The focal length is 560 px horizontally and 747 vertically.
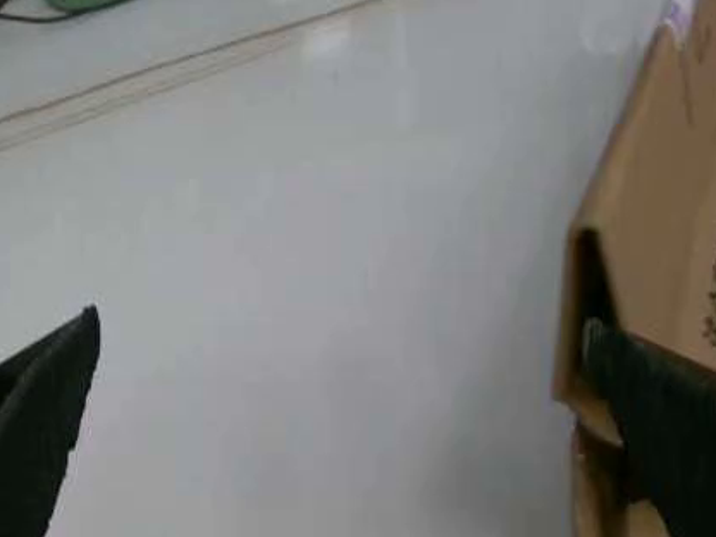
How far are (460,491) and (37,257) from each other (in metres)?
0.243

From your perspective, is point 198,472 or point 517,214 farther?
point 517,214

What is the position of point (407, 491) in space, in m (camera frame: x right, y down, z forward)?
(0.016, 0.055, 0.183)

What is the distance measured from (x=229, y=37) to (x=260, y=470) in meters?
0.267

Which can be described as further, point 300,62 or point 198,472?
point 300,62

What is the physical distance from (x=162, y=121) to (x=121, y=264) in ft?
0.323

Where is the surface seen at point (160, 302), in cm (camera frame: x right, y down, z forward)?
(-9.2, 1.2, 25.1)

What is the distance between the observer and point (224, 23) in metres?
0.403

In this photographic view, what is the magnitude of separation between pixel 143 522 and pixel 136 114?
0.229m

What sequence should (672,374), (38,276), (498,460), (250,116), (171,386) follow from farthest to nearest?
1. (250,116)
2. (38,276)
3. (171,386)
4. (498,460)
5. (672,374)

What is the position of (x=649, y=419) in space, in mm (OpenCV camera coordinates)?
(52, 20, 106)

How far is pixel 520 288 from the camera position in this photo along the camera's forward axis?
0.223m

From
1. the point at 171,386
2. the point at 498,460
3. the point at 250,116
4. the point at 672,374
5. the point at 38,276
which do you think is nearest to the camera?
the point at 672,374

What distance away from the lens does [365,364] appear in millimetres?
213

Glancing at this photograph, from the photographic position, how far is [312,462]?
0.193 meters

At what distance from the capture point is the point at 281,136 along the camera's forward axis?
309 mm

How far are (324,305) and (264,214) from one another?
61mm

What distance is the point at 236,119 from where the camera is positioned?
1.072ft

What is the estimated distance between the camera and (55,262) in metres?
0.282

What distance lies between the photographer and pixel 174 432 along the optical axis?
20.8cm

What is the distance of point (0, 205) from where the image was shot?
323mm

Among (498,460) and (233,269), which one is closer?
(498,460)

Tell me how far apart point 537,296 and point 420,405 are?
5.6 centimetres
